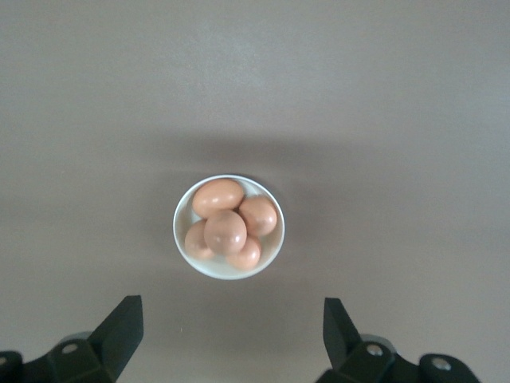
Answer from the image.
Photographed from the same distance, which would take up fewer pixels in the image, the bowl near (215,267) or the egg near (221,193)?
the egg
At the same range, which of the bowl near (215,267) or the egg near (221,193) would return fewer points to a depth camera?
the egg
